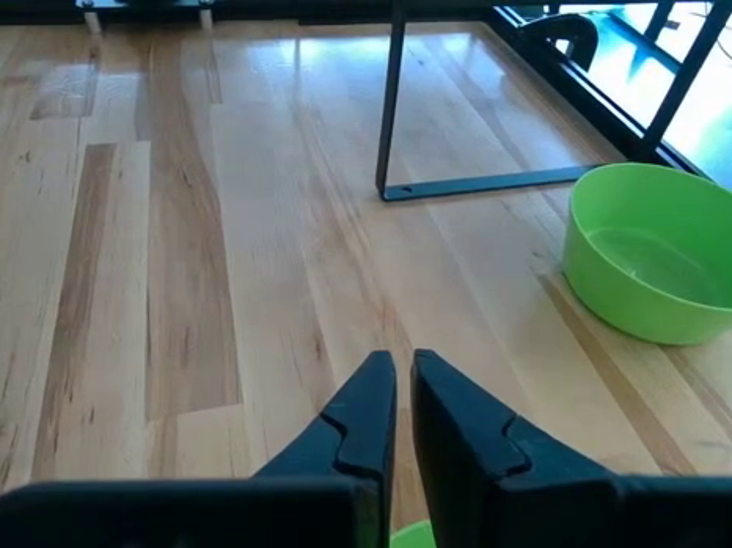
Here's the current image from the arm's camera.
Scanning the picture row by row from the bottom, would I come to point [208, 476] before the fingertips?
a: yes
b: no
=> a
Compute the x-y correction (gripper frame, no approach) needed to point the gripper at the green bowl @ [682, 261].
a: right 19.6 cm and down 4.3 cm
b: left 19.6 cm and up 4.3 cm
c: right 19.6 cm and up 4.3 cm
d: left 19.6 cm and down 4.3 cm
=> a
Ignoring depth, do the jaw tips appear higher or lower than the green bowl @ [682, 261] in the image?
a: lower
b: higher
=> a
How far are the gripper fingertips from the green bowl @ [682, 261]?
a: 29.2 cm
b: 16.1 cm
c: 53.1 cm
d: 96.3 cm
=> a
